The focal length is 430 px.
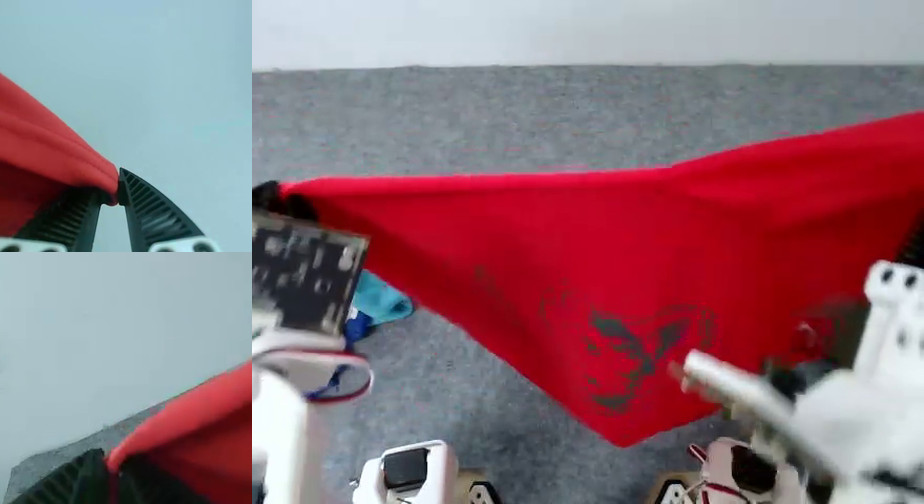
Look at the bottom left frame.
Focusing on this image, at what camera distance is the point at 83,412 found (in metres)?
0.678

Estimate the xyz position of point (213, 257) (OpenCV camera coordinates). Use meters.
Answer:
(0.105, -0.145, 0.524)

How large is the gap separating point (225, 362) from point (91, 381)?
0.196m

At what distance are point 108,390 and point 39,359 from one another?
111 millimetres

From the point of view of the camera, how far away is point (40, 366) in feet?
2.098

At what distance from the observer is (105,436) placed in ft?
2.147

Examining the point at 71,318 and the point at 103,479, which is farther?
the point at 71,318

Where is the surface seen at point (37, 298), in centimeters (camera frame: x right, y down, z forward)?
(-11.6, -10.4, 57.6)

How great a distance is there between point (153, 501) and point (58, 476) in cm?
2.8

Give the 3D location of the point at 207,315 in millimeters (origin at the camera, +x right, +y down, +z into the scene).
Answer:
(106, -82, 568)

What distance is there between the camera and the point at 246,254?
20.42 inches

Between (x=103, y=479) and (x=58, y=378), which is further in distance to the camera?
(x=58, y=378)

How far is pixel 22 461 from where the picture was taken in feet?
2.390

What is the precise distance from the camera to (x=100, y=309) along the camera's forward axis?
0.578 meters

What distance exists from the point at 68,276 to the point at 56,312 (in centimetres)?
5.5

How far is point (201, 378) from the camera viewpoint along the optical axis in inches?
24.60

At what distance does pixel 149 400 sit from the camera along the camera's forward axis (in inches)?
25.50

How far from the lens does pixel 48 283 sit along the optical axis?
56.1 centimetres

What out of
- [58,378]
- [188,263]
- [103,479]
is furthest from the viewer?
[58,378]

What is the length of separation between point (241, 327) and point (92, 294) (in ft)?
0.661

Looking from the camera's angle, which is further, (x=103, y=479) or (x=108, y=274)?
(x=108, y=274)

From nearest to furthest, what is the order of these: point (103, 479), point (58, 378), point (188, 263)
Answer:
1. point (103, 479)
2. point (188, 263)
3. point (58, 378)

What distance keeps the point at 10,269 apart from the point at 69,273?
75 millimetres
